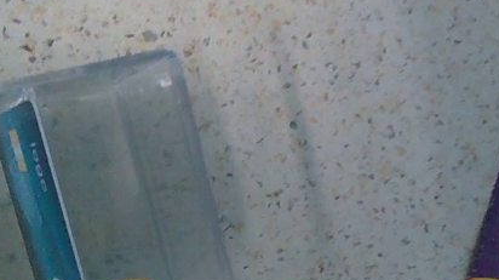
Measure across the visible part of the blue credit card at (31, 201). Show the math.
True size ≈ 1.1 cm
Edge pixels: (14, 207), (60, 194)
Size in the image = √((60 − 14)² + (207 − 194)²) = 48 px
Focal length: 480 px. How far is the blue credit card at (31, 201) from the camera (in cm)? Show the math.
Depth = focal length × true size / size in the image = 480 × 1.1 / 48 = 11.0 cm
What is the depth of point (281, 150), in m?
0.186
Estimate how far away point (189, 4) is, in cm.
17.4
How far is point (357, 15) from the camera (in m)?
0.196
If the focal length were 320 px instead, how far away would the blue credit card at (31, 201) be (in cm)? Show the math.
Depth = focal length × true size / size in the image = 320 × 1.1 / 48 = 7.3 cm
